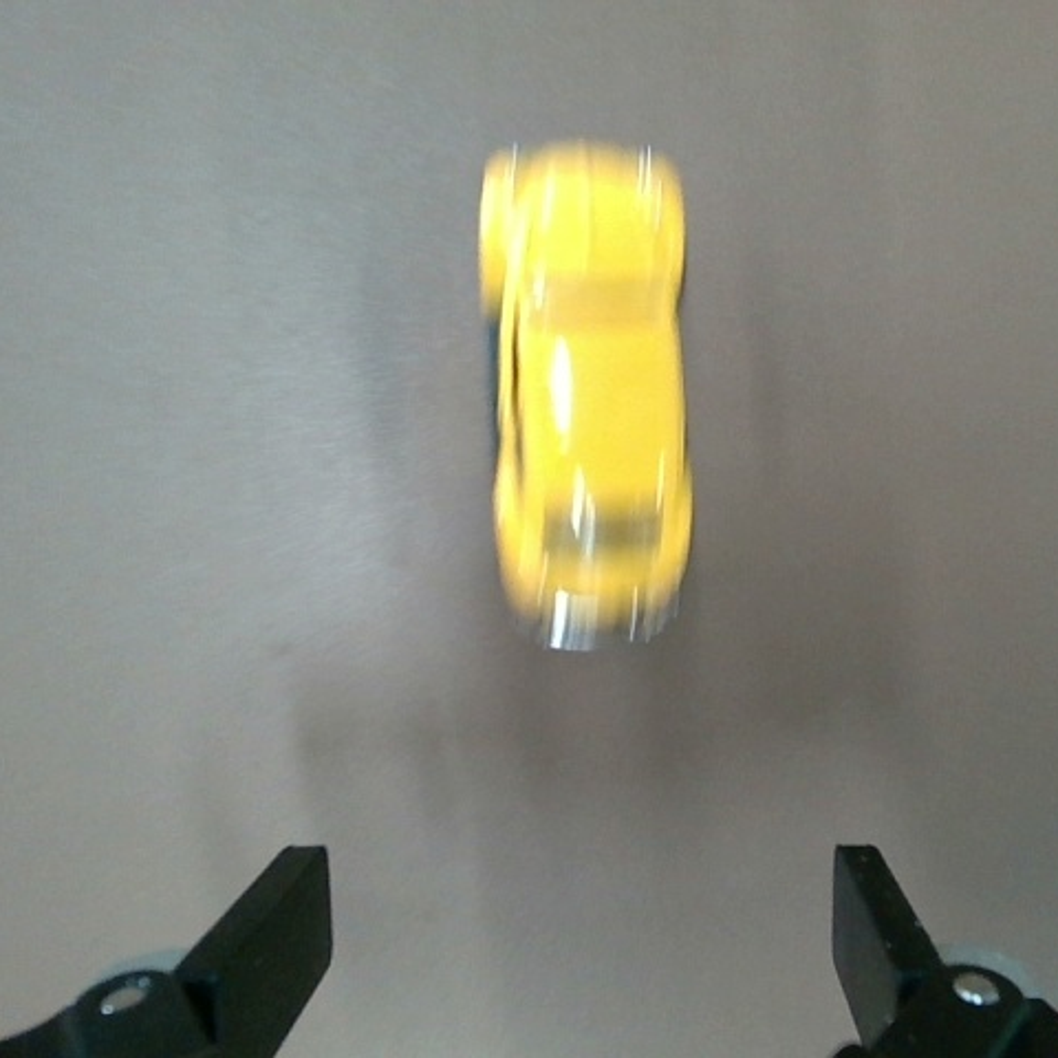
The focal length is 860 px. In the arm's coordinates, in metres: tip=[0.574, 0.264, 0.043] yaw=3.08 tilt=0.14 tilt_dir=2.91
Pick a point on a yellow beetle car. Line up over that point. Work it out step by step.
Yellow beetle car: pixel (578, 219)
Where the gripper would land: (568, 763)
Offset right in the image: about 0.003 m
Offset up in the image: about 0.121 m
Image right, in the arm's axes = (cos(yaw), sin(yaw)) = (cos(3.08), sin(3.08)) = (-0.998, 0.062)
Image up, in the arm's axes = (-sin(yaw), cos(yaw)) = (-0.062, -0.998)
Move = offset right * image right + offset up * image up = 0.003 * (-0.998, 0.062) + 0.121 * (-0.062, -0.998) = (-0.010, -0.121) m
Goal = tip + move = (0.574, 0.264) + (-0.010, -0.121) = (0.564, 0.143) m
Distance to move = sqrt((-0.010)^2 + (-0.121)^2) = 0.121 m
Lined up before moving (within 0.02 m)? 0.121 >= 0.02, so no
